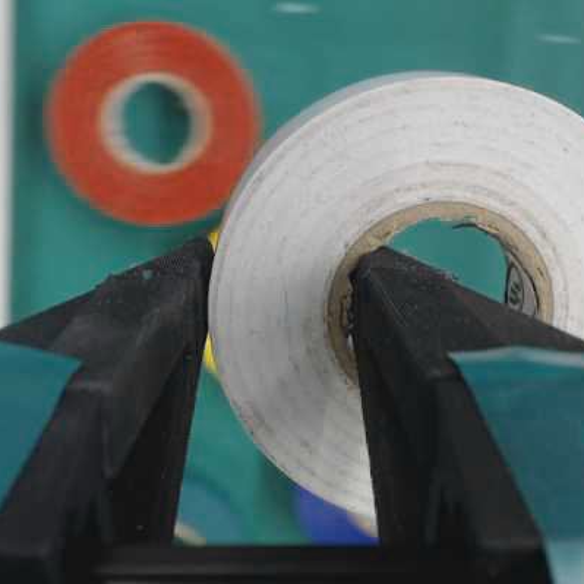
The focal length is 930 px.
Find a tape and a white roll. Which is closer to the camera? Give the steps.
Tape: at (128, 188), depth ≈ 34.6 cm
White roll: at (398, 151), depth ≈ 14.3 cm
Compare the depths: 14.3 < 34.6
Closer to the camera: white roll
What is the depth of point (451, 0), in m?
0.365
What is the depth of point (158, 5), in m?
0.359
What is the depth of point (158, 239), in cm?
36.8
